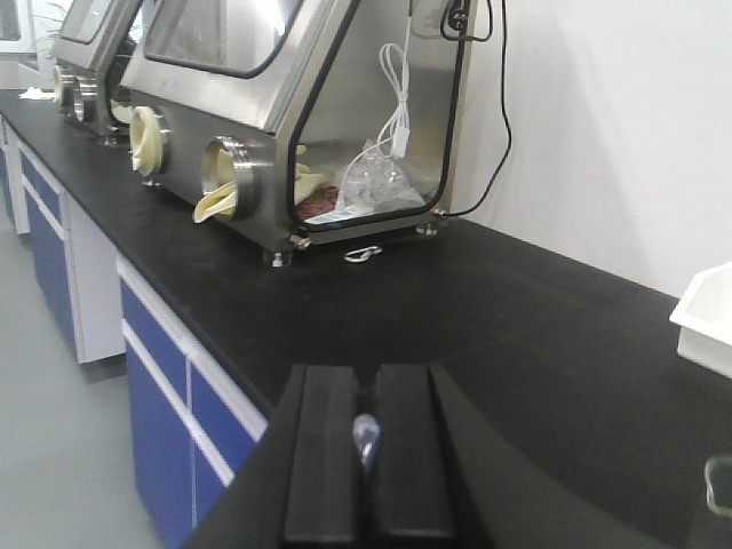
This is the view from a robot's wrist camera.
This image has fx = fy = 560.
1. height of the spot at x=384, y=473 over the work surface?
Its height is 30.7 centimetres.
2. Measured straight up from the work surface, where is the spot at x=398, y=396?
Its height is 30.6 centimetres.
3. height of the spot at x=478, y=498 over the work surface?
It's 31.3 centimetres up.
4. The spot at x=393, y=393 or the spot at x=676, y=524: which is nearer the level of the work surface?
It's the spot at x=676, y=524.
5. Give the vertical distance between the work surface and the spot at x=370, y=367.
It's 0.0 centimetres up.
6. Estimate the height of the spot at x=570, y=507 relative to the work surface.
Its height is 31.3 centimetres.
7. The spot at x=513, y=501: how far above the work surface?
Its height is 31.4 centimetres.
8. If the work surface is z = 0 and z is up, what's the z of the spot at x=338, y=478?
It's 30.7 centimetres up.
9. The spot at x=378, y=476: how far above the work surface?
Its height is 30.7 centimetres.
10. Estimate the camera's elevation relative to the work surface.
The camera is at 36.8 centimetres.
